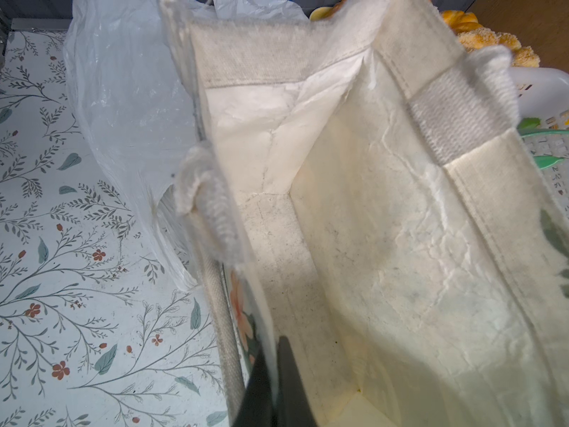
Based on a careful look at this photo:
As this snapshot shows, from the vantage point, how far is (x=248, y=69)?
115mm

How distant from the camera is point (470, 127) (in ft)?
0.383

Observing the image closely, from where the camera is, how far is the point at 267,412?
0.201 ft

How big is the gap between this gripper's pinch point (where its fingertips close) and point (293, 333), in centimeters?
15.1

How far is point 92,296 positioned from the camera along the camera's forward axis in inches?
11.36

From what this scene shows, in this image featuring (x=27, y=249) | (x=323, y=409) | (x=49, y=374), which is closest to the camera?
(x=323, y=409)

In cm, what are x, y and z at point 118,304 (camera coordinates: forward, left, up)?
(29.1, 21.0, -10.7)

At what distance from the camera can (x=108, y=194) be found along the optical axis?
0.319 m

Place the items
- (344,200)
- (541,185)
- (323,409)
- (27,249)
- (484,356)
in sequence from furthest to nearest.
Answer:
(27,249), (323,409), (344,200), (484,356), (541,185)

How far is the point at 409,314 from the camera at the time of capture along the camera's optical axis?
0.573ft

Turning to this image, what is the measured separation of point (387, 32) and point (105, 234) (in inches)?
14.27

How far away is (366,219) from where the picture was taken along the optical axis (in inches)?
7.21

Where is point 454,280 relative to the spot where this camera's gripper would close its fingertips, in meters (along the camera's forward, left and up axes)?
(0.047, -0.102, 0.015)

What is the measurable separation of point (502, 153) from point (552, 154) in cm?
36.0

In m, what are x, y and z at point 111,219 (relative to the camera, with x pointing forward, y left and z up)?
(0.313, 0.236, -0.008)

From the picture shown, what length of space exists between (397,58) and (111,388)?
40.2 cm

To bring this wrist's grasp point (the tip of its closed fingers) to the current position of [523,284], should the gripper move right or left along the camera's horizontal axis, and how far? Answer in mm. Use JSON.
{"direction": "right", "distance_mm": 117}

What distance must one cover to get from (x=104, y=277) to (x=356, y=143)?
332 mm

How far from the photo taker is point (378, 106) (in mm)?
146

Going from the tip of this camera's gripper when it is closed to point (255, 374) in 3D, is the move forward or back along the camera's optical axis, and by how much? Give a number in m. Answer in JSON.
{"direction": "back", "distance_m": 0.021}

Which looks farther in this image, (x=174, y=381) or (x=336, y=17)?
(x=174, y=381)

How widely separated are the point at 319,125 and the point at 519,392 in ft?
0.605

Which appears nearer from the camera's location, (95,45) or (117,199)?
(95,45)

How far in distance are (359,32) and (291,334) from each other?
0.738 ft

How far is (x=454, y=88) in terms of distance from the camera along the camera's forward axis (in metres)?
0.117

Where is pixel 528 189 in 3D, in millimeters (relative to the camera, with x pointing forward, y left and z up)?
(110, -106, 10)
